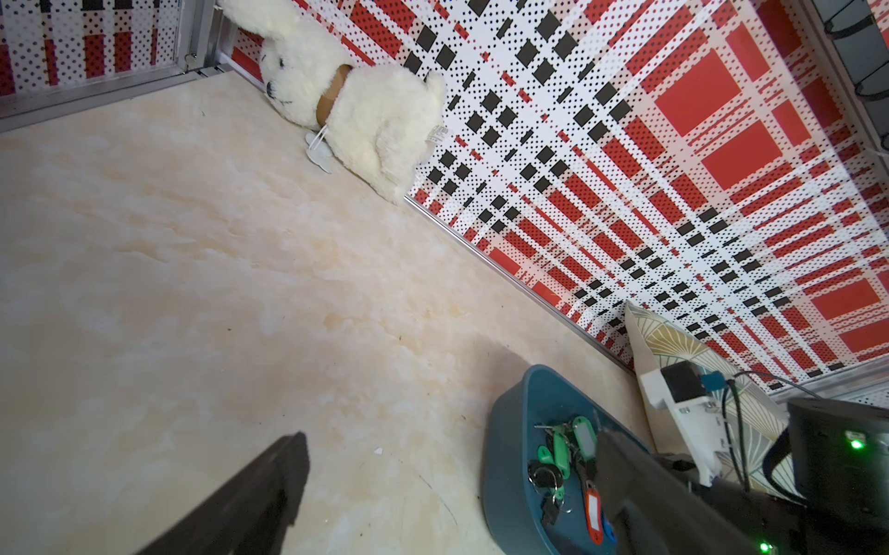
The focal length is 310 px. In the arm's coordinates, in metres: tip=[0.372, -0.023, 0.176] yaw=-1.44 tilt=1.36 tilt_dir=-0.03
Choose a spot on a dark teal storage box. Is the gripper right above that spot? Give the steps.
Dark teal storage box: at (541, 399)
Going straight down, the gripper lands at: (278, 543)
Error right in the picture ≈ 0.240 m
Error up in the picture ≈ 0.145 m
Picture right, in the arm's axes = (cos(yaw), sin(yaw)) = (cos(-1.44), sin(-1.44)) = (0.130, -0.991)
Picture up, in the arm's axes = (-sin(yaw), cos(yaw)) = (0.991, 0.130)
Move = error right * picture right + error up * picture up = 0.240 * (0.130, -0.991) + 0.145 * (0.991, 0.130) = (0.175, -0.219) m
Goal = tip + move = (0.372, -0.023) + (0.175, -0.219) = (0.547, -0.242) m
Length of the move = sqrt(0.175^2 + (-0.219)^2) = 0.280 m
Lined up (within 0.02 m)? 0.280 >= 0.02, so no
